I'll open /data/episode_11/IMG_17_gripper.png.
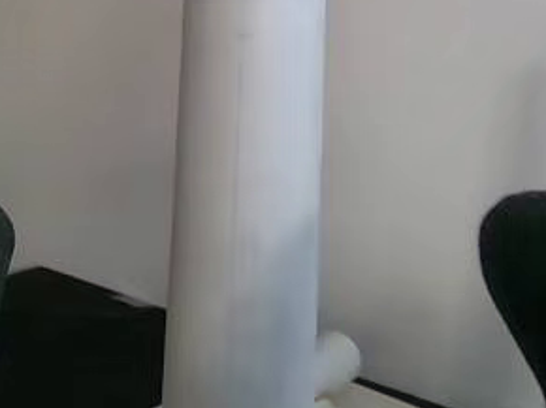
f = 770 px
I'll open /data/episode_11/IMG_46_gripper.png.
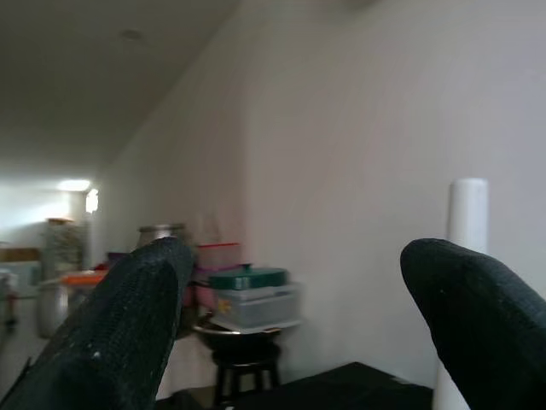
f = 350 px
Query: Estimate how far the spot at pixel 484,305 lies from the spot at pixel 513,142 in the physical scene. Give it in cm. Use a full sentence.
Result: Going straight from the spot at pixel 513,142 to the spot at pixel 484,305 covers 89.6 cm.
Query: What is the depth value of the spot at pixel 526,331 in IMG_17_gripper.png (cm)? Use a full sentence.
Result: The spot at pixel 526,331 in IMG_17_gripper.png appears at a camera distance of 9.7 cm.
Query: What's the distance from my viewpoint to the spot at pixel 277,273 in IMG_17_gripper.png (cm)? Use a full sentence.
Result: The spot at pixel 277,273 in IMG_17_gripper.png has a depth from the camera of 10.1 cm.
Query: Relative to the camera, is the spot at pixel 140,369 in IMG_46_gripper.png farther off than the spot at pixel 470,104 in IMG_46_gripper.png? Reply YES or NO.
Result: NO.
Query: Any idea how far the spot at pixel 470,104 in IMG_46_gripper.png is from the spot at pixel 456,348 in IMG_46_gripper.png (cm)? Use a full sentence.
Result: Going straight from the spot at pixel 470,104 in IMG_46_gripper.png to the spot at pixel 456,348 in IMG_46_gripper.png covers 92.4 cm.
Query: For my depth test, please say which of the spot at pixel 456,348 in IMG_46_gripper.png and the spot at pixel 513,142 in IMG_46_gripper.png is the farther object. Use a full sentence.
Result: Ranking the spot at pixel 456,348 in IMG_46_gripper.png and the spot at pixel 513,142 in IMG_46_gripper.png by depth, the farther comes out as the spot at pixel 513,142 in IMG_46_gripper.png.
